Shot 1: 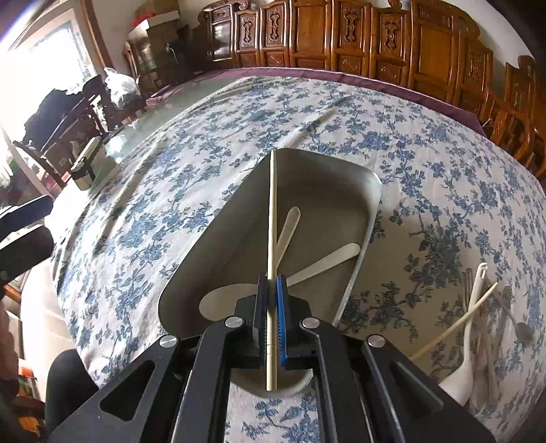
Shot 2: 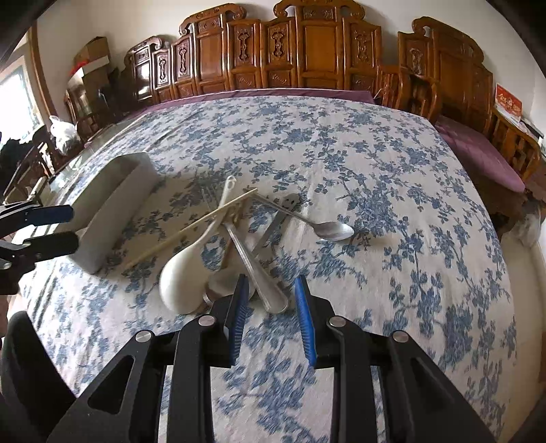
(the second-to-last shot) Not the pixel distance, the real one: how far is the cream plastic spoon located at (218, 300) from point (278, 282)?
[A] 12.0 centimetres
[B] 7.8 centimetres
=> [B] 7.8 centimetres
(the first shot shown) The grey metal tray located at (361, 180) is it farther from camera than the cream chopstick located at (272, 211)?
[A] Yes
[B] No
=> [A] Yes
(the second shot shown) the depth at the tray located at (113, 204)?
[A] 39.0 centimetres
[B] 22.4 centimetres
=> [B] 22.4 centimetres
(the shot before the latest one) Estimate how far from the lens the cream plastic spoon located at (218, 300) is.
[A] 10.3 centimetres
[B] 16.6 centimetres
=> [B] 16.6 centimetres
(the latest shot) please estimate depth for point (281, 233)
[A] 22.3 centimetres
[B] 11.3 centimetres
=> [A] 22.3 centimetres
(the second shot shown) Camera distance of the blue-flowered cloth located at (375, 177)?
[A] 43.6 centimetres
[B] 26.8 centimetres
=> [B] 26.8 centimetres
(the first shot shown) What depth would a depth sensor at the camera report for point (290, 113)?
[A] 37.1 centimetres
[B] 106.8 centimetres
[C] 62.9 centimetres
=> [A] 37.1 centimetres
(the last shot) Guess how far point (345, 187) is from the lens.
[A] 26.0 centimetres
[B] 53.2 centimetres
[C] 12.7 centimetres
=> [A] 26.0 centimetres
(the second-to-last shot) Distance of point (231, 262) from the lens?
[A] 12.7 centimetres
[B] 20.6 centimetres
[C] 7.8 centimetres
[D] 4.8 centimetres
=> [B] 20.6 centimetres
